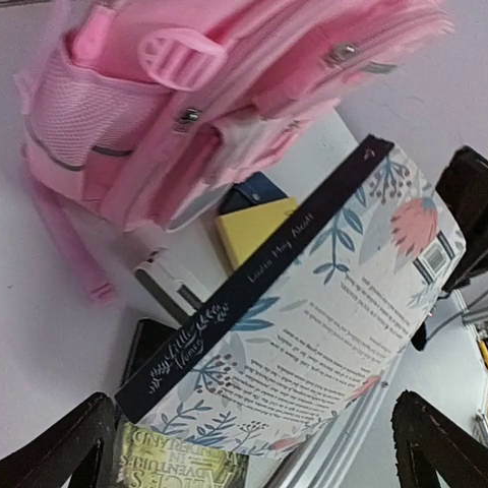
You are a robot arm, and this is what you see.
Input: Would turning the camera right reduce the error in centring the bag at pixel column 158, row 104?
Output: No.
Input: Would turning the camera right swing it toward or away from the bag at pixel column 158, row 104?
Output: Away from.
